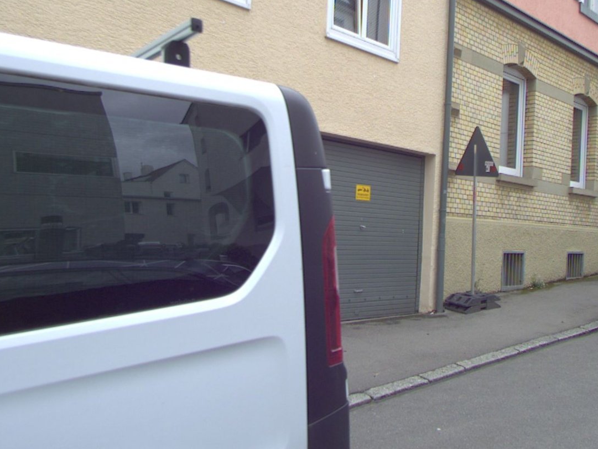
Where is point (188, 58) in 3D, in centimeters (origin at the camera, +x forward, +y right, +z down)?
(161, -32, -47)

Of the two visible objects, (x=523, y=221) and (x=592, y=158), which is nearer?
(x=523, y=221)

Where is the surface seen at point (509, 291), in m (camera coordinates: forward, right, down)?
(9.64, 3.70, 1.13)

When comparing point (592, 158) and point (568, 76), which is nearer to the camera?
point (568, 76)

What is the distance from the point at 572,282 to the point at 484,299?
3361 mm

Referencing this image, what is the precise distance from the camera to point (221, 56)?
4.70ft

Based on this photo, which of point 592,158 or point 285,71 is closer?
point 285,71

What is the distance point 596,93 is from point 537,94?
2522 millimetres

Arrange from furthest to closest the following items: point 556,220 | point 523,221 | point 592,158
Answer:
point 592,158, point 556,220, point 523,221

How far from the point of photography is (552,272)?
10.9m

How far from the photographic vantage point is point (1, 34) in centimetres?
127

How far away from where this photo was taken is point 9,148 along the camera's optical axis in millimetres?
1201

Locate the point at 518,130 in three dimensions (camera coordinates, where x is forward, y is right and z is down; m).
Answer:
(10.64, 4.28, -1.76)

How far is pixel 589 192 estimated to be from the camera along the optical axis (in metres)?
11.9

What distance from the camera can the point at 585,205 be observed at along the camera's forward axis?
11.9 metres

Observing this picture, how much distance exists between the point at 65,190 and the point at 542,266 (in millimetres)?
10772

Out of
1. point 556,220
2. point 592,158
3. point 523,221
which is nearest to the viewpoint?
point 523,221

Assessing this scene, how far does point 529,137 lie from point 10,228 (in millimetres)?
10803

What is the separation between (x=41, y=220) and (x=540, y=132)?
1084 cm

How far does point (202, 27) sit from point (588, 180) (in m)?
12.8

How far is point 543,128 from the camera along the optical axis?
34.9 ft

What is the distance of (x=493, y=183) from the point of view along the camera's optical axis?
377 inches

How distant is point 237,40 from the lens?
1.57 meters
